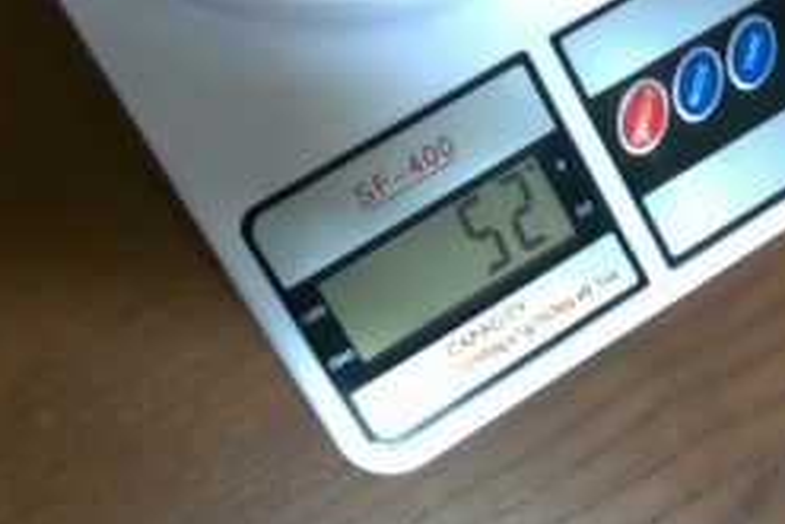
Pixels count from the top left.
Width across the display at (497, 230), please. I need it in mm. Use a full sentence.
The true width of the display at (497, 230) is 18 mm.
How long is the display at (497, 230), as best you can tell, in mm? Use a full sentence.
The true length of the display at (497, 230), not its pixel size, is 52 mm.
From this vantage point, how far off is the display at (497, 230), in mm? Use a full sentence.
Measured from the camera, the display at (497, 230) is 212 mm away.
